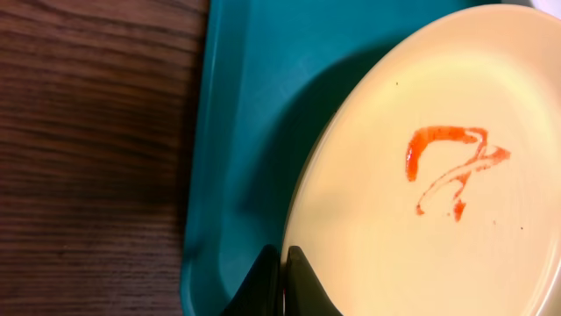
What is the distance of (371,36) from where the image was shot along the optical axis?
0.411ft

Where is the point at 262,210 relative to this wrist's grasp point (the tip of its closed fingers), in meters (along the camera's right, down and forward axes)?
(-0.007, -0.011, 0.029)

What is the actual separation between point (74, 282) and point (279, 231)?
8.4 cm

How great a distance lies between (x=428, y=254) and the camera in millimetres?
129

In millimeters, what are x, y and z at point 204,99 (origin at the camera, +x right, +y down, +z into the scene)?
(-29, -22, 107)

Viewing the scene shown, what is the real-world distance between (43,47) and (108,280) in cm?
9.0

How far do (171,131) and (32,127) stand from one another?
4.7 cm

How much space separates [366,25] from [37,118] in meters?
0.13

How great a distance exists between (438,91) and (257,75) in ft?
0.24

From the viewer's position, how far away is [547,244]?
14.9 centimetres

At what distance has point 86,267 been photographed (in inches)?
4.35

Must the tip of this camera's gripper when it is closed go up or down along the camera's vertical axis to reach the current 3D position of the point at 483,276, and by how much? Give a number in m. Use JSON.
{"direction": "down", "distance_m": 0.026}

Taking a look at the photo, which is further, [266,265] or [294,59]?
[294,59]

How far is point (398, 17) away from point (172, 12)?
0.10 m

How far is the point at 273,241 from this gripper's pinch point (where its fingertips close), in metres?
0.03

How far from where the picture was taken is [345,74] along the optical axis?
125 mm

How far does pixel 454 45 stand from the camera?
107 millimetres

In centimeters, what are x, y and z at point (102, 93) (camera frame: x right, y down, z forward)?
(-6.6, -2.4, 10.4)

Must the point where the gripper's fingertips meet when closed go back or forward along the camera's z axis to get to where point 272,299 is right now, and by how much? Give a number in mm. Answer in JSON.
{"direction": "back", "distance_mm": 29}

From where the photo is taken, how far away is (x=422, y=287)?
0.13m

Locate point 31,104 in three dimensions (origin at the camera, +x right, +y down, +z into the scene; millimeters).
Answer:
(-88, -19, 99)

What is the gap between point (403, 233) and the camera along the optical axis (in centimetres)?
12.3

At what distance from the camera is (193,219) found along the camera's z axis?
0.12 metres

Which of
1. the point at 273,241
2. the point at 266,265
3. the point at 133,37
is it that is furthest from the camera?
the point at 273,241

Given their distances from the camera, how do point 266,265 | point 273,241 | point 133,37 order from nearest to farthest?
point 266,265, point 133,37, point 273,241

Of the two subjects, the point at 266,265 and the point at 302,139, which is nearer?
the point at 266,265
